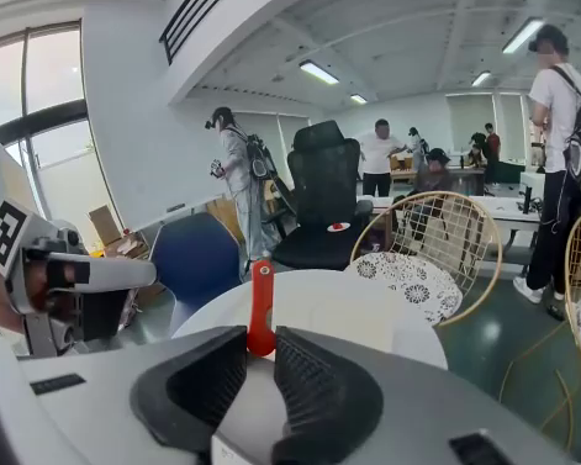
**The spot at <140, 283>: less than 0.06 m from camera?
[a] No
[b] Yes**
[a] No

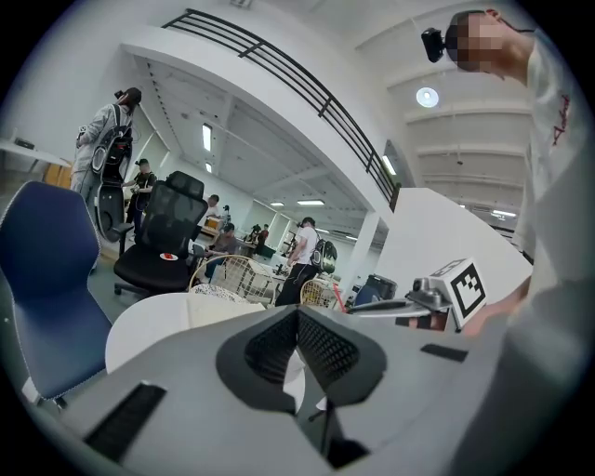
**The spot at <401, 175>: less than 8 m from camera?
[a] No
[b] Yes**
[b] Yes

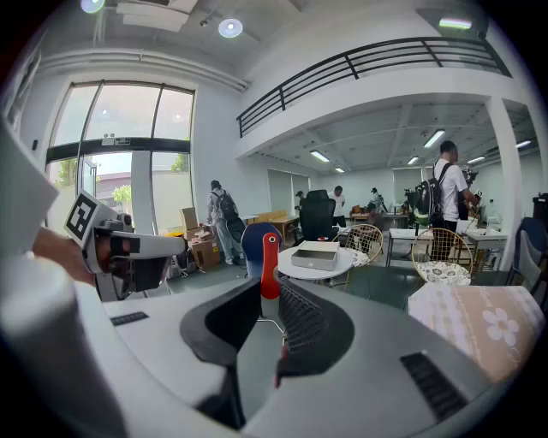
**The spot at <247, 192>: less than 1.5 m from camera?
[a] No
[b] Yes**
[a] No

